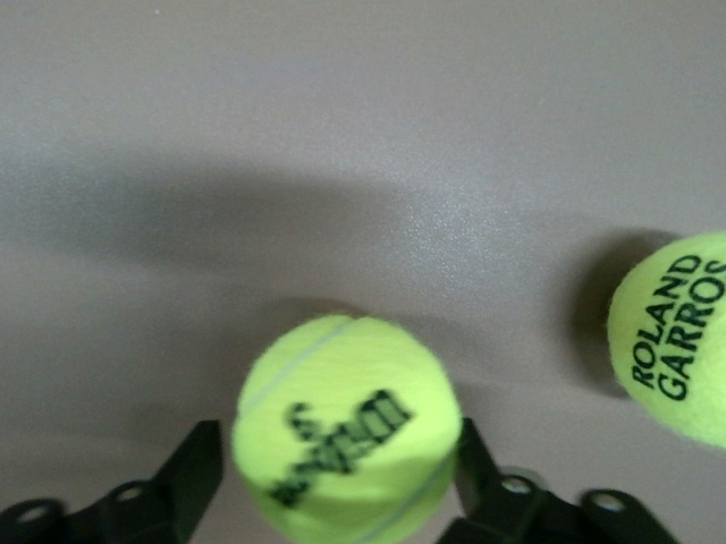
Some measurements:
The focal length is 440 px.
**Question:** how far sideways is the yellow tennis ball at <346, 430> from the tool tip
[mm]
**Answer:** right 5 mm

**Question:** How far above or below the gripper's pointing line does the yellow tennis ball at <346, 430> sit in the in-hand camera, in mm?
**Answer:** up 24 mm

